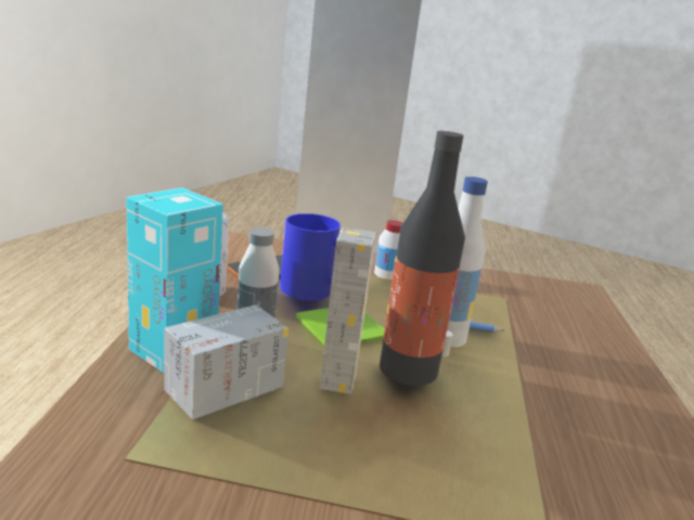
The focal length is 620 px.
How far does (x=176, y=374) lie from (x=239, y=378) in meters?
0.066

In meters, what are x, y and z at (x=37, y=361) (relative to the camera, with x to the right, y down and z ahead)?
(-1.059, 0.347, 2.130)

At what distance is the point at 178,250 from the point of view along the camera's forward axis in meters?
0.674

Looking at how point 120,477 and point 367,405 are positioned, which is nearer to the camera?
point 120,477

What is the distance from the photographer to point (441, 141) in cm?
67.5

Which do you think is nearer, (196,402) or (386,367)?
(196,402)

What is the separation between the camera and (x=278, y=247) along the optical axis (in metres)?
1.139

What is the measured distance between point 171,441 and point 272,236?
25.9cm

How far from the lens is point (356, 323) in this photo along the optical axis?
2.268 ft

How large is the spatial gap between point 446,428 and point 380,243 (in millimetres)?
424

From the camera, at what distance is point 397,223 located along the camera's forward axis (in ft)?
3.411

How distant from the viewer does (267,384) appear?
70.5 cm

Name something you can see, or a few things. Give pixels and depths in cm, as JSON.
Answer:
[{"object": "mug", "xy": [308, 256], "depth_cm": 91.7}, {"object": "bottle", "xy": [387, 249], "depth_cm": 103.8}, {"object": "box", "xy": [170, 265], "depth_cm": 67.2}]

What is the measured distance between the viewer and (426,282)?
2.323ft

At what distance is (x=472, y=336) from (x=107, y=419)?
0.501m

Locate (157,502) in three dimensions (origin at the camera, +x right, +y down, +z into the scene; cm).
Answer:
(-16.5, 21.1, 54.3)

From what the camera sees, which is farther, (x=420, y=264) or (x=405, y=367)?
(x=405, y=367)

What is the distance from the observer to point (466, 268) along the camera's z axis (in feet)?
2.674
